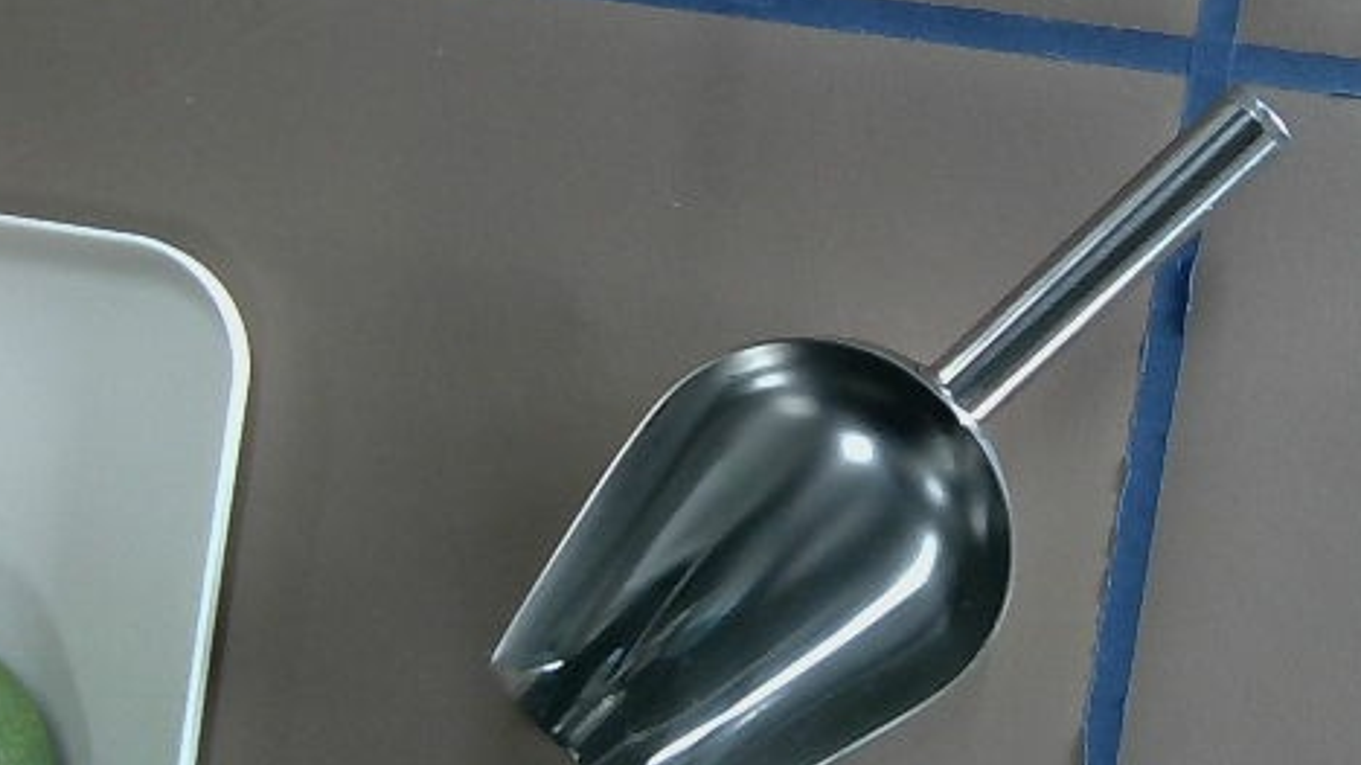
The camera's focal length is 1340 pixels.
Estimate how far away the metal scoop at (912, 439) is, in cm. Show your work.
Actual span ≈ 23.6 cm
Opposite edges: (576, 757), (1266, 107)
Apparent span = √((1266 - 576)² + (757 - 107)²) = 948 px
Depth = focal length · actual span / apparent span = 1340 · 23.6 / 948 = 33.4 cm
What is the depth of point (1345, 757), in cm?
35.6
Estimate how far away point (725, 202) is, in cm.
36.2
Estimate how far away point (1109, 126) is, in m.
0.353
